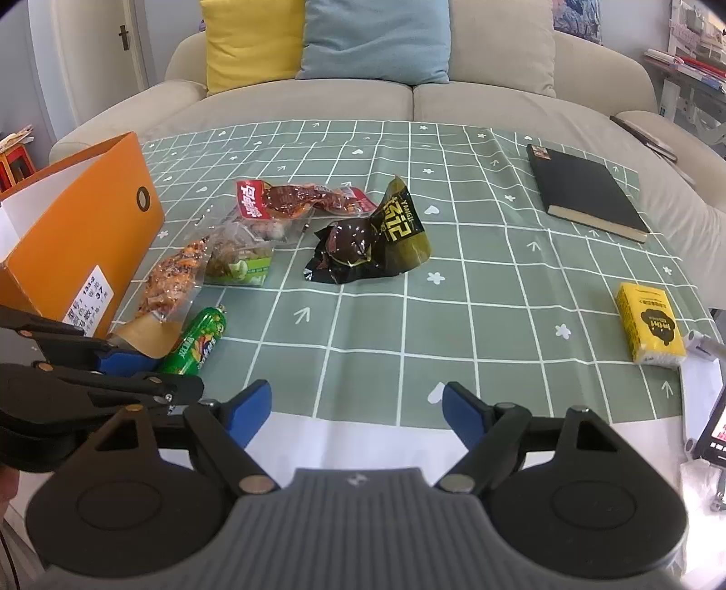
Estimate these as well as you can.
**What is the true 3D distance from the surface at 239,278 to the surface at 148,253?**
approximately 14.7 cm

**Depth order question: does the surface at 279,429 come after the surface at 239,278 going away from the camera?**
no

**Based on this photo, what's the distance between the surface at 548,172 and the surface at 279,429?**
approximately 42.4 cm

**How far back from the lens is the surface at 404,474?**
approximately 5.8 cm

